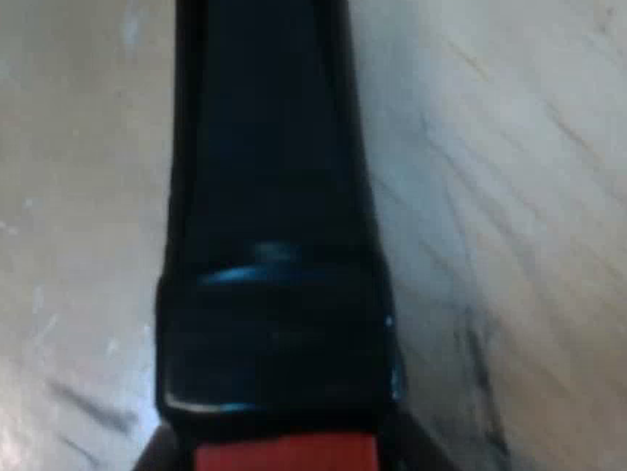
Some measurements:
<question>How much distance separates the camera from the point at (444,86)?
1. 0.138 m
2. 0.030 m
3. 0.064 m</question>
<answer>1</answer>
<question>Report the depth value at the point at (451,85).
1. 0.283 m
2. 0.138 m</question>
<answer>2</answer>
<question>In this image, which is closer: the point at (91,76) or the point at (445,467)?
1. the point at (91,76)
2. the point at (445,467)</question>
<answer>2</answer>
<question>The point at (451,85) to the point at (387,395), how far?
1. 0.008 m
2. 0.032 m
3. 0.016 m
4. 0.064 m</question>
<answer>4</answer>
